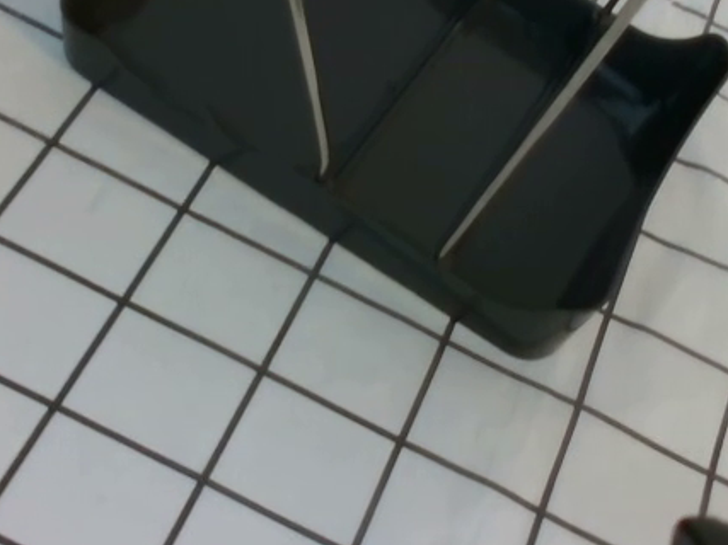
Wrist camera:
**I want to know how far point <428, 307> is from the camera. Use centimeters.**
35.2 cm

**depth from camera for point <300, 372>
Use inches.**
12.9 in

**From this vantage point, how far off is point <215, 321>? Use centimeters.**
33.1 cm

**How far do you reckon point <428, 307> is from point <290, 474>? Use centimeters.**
7.8 cm

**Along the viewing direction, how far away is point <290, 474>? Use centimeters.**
31.2 cm

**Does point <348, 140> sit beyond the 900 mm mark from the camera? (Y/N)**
N

